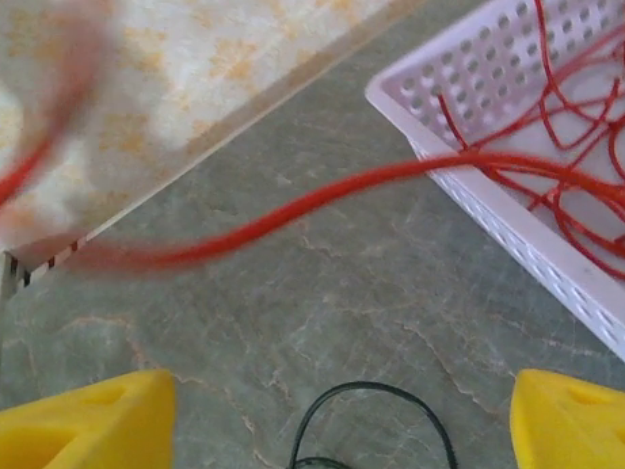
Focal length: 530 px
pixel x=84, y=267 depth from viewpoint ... 499 mm.
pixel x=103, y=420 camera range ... 75 mm.
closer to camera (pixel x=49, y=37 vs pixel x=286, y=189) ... Pixel x=286, y=189.
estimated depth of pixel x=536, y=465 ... 84 mm.
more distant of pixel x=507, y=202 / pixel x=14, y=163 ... Pixel x=14, y=163.
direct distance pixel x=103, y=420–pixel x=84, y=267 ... 461 mm.
